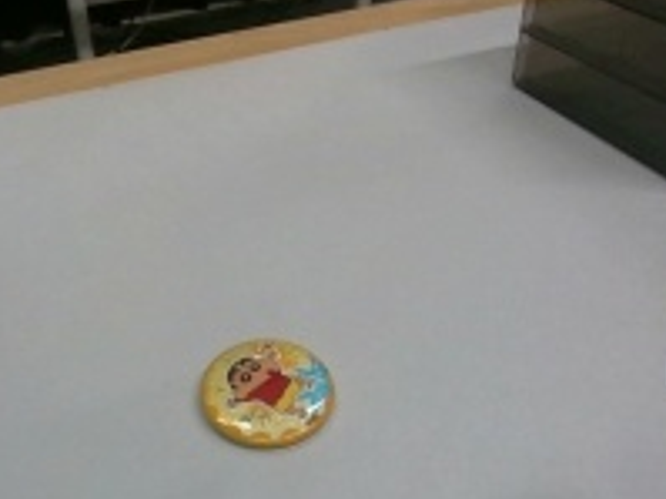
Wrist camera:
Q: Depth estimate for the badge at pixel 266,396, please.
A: Around 24 cm
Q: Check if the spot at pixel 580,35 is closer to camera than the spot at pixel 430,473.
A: No
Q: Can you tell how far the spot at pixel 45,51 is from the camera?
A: Around 202 cm
